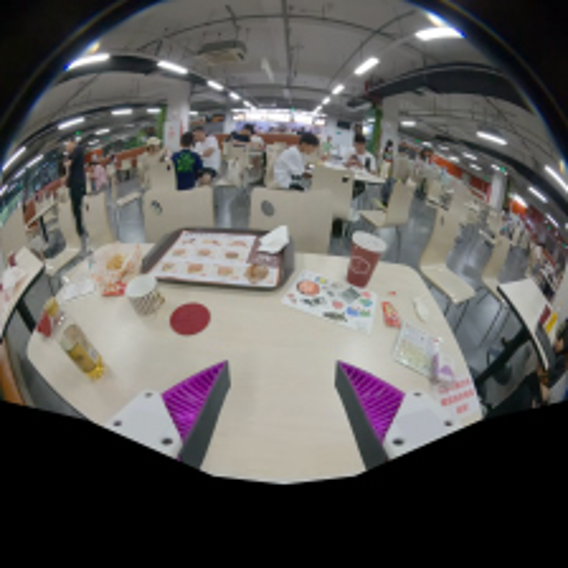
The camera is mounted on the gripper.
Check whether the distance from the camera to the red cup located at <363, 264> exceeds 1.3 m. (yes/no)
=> no
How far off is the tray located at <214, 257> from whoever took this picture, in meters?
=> around 0.61 m
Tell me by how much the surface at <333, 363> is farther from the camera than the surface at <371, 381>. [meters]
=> around 0.27 m
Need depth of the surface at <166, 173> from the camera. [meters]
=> around 1.79 m
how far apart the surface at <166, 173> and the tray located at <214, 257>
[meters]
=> around 1.86 m
